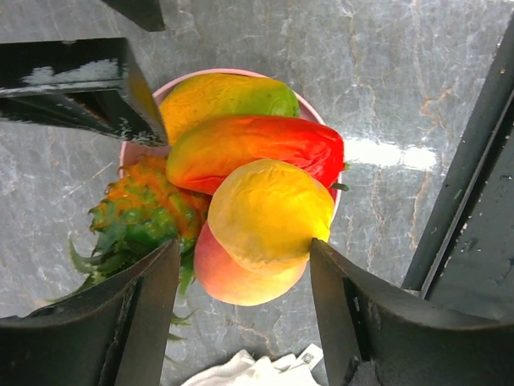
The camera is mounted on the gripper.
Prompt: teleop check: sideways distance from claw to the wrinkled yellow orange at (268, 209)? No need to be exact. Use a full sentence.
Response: The left-right offset of the wrinkled yellow orange at (268, 209) with respect to the end effector is 1 centimetre right.

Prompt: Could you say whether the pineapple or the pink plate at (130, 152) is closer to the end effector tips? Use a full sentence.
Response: The fingertips lie closer to one of the pineapple and the pink plate: the pineapple.

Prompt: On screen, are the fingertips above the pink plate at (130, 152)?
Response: No.

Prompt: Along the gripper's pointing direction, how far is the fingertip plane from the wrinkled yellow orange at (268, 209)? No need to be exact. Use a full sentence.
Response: Measured along the approach axis, the fingertips are short of the wrinkled yellow orange at (268, 209) by 1 centimetre.

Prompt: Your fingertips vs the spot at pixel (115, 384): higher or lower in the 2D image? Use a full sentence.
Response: In the 2D image, the fingertips appear higher than the spot at pixel (115, 384).

